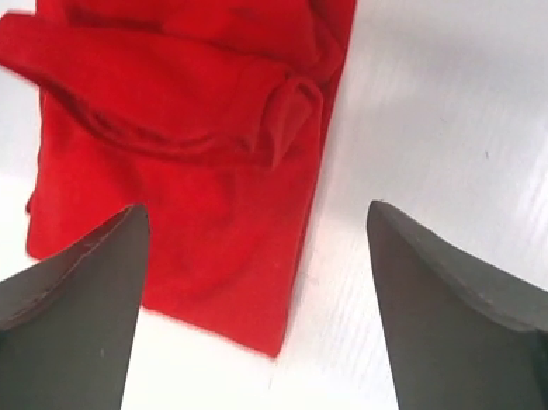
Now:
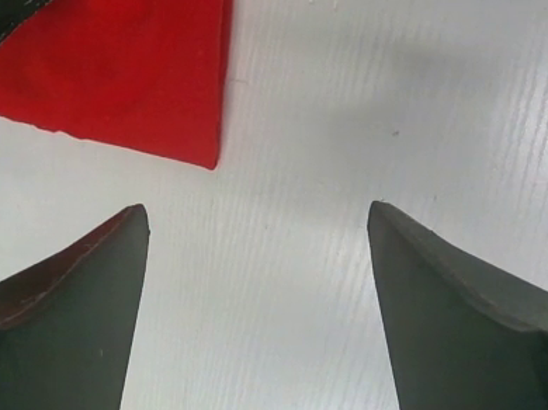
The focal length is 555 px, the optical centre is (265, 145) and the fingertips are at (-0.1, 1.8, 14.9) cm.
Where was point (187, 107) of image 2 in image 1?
[258, 305]
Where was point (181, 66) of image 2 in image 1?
[257, 270]
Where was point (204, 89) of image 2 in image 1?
[275, 295]
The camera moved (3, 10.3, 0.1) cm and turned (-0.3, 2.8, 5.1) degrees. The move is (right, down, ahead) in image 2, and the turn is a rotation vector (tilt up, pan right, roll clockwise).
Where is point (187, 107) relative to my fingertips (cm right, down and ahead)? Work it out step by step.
In image 1: (258, 305)
Lens distortion: small
Corrected for the turn = (258, 305) rotated by (0.3, -2.8, -5.1) degrees = (245, 303)
Parallax in y = 303 − 107 = 196 px
Pixels from centre = 303 − 145 = 158 px
Depth = (focal length × move down − pixels from centre × move ahead) ÷ parallax = (555 × 10.3 − 158 × 0.1) ÷ 196 = (5716.5 − 15.8) ÷ 196 = 5700.7 ÷ 196 = 29.1 cm
Right of the camera = (x − centre x) × depth ÷ focal length = (187 − 265) × 29.1 ÷ 555 = -4.1 cm
Down from the camera = (y − centre y) × depth ÷ focal length = (107 − 145) × 29.1 ÷ 555 = -2.0 cm
From the fingertips = (right, down, depth) − fingertips = (-4.1, -2.0, 29.1) − (-0.1, 1.8, 14.9) = (-4.0, -3.8, 14.2) cm
Would the fingertips close on that exact spot? no
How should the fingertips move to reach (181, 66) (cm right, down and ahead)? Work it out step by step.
In image 1: (257, 270)
Lens distortion: small
Corrected for the turn = (257, 270) rotated by (0.3, -2.8, -5.1) degrees = (241, 269)
Parallax in y = 269 − 66 = 203 px
Pixels from centre = 269 − 145 = 124 px
Depth = (focal length × move down − pixels from centre × move ahead) ÷ parallax = (555 × 10.3 − 124 × 0.1) ÷ 203 = (5716.5 − 12.4) ÷ 203 = 5704.1 ÷ 203 = 28.1 cm
Right of the camera = (x − centre x) × depth ÷ focal length = (181 − 265) × 28.1 ÷ 555 = -4.3 cm
Down from the camera = (y − centre y) × depth ÷ focal length = (66 − 145) × 28.1 ÷ 555 = -4.0 cm
From the fingertips = (right, down, depth) − fingertips = (-4.3, -4.0, 28.1) − (-0.1, 1.8, 14.9) = (-4.2, -5.8, 13.2) cm
Would the fingertips close on that exact spot? no
